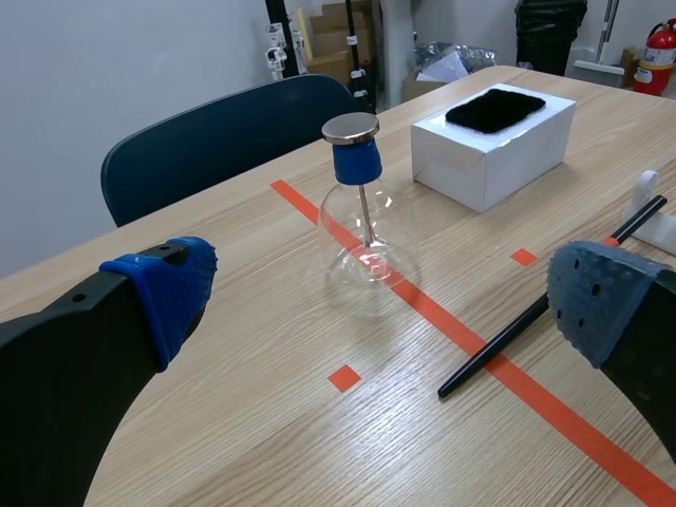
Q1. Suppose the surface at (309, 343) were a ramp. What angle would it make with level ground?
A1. 0 deg

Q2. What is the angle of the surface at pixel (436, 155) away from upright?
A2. 1 deg

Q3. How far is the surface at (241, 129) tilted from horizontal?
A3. 56 deg

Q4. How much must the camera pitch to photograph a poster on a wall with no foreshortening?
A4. 40 deg

